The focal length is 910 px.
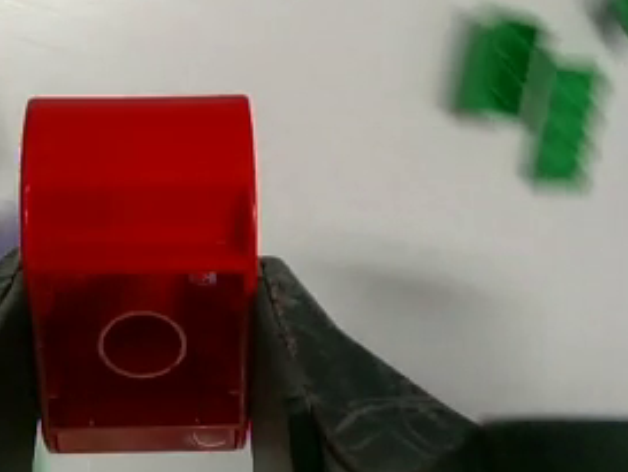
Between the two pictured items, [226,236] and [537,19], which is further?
[537,19]

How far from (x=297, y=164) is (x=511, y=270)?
14.8cm

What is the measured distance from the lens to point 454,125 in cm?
44.0

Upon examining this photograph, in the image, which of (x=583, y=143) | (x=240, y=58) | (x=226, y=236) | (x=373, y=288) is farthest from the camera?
(x=583, y=143)

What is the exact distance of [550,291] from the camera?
0.507 meters

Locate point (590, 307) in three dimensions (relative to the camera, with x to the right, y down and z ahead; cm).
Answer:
(15.0, 3.8, 52.7)

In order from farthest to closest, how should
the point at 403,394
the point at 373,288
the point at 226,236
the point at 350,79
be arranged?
the point at 373,288 > the point at 350,79 > the point at 226,236 > the point at 403,394

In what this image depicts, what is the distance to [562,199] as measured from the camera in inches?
19.43

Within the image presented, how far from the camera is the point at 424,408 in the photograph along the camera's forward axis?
0.087 meters

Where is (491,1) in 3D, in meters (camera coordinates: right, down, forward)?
(0.082, -0.110, 0.431)

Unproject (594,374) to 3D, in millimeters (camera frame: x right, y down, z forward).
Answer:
(157, 77, 545)

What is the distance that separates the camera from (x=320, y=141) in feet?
1.317

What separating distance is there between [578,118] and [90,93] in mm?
253

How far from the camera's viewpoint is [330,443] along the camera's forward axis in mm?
75

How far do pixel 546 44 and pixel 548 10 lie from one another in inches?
0.66

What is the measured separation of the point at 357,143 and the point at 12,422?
31.5 cm

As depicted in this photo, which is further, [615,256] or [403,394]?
[615,256]

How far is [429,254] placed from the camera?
0.454 metres

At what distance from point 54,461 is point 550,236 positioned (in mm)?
278

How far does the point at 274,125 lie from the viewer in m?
0.386

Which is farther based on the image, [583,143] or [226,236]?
[583,143]

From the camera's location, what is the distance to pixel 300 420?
0.082m

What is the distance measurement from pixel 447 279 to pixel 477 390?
70 mm
